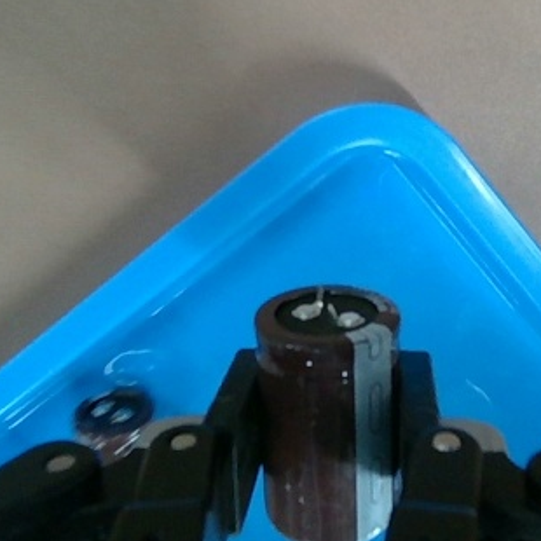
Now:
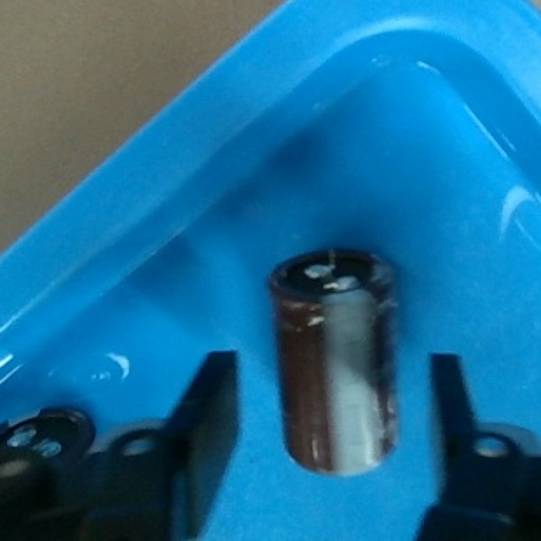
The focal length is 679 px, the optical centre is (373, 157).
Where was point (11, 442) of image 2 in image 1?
[94, 412]
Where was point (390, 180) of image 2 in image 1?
[358, 229]
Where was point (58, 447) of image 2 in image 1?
[130, 415]
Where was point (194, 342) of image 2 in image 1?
[223, 341]
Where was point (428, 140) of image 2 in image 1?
[383, 203]
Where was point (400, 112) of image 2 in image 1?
[365, 185]
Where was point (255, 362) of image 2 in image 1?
hidden
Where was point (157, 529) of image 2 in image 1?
on the gripper
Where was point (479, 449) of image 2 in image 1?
on the gripper
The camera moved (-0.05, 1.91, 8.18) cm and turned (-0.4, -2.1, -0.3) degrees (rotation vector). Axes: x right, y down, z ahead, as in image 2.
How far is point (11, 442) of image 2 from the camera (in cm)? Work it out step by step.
Same point in image 1: (94, 412)
Lens distortion: small
Without the rotation = (94, 412) rotated by (0.4, 2.1, 0.3) degrees = (122, 402)
Parallax in x = 122 - 11 = 111 px
Pixels from centre = 122 - 373 = -251 px
Depth = (focal length × move right - pixels from centre × move ahead) / parallax = (679 × (-0.05) - (-251) × 8.18) / 111 = (-33.95 - (-2053.18)) / 111 = 2019.23 / 111 = 18.2 cm
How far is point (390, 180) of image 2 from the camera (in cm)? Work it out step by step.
Same point in image 1: (358, 229)
Lens distortion: small
Without the rotation = (358, 229) rotated by (0.4, 2.1, 0.3) degrees = (383, 224)
Parallax in y = 224 - 180 = 44 px
Pixels from centre = 224 - 157 = 67 px
Depth = (focal length × move down - pixels from centre × move ahead) / parallax = (679 × 1.91 - 67 × 8.18) / 44 = (1296.89 - 548.06) / 44 = 748.83 / 44 = 17.0 cm
